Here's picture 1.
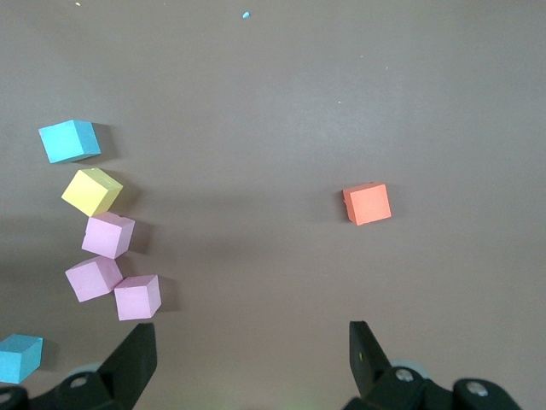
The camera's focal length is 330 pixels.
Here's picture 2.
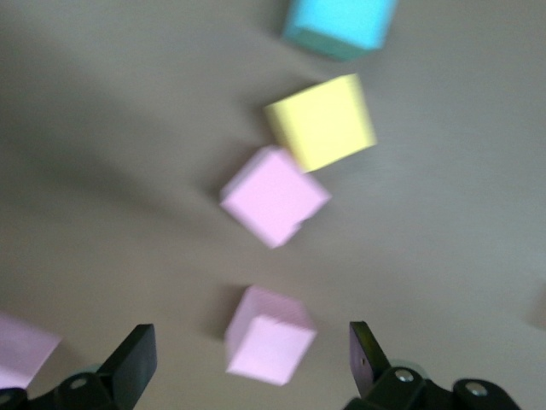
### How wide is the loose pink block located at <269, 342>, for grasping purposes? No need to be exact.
3 inches

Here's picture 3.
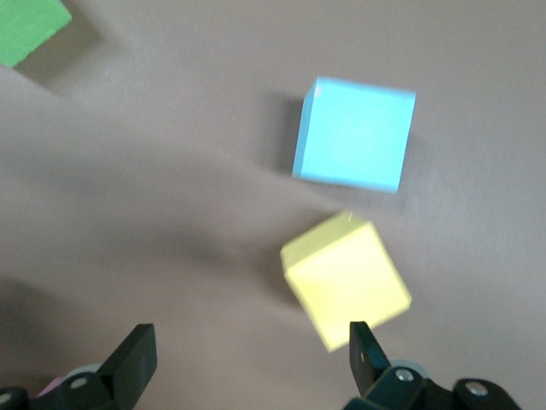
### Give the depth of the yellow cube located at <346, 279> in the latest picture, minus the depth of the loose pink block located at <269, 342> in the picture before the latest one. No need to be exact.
-4 inches

